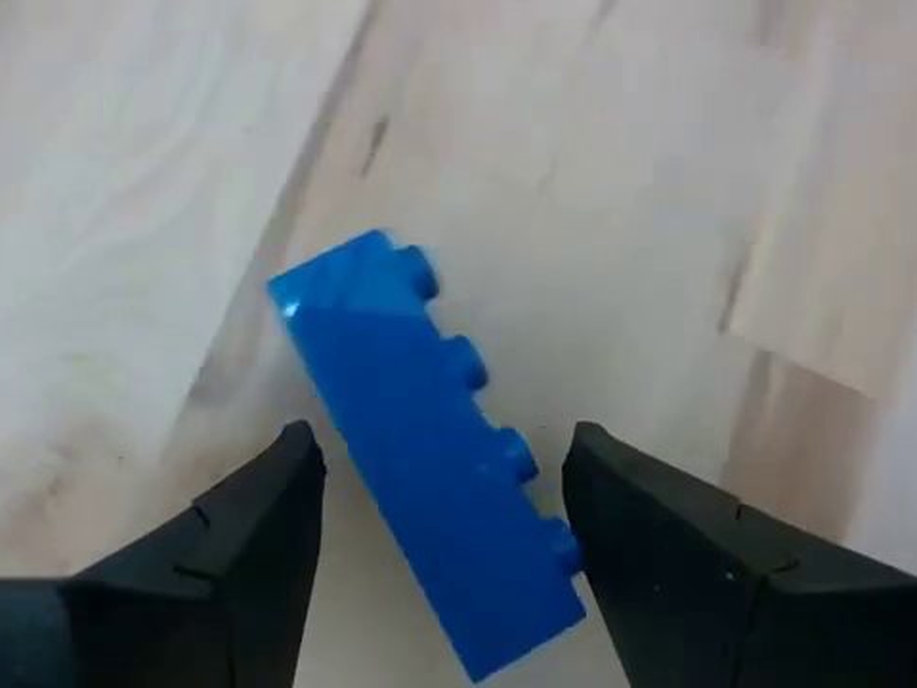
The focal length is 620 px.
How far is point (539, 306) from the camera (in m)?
0.116
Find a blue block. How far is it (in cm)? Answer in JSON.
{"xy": [447, 467], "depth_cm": 8.2}
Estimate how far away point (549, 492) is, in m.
0.113
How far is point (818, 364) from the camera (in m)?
0.120
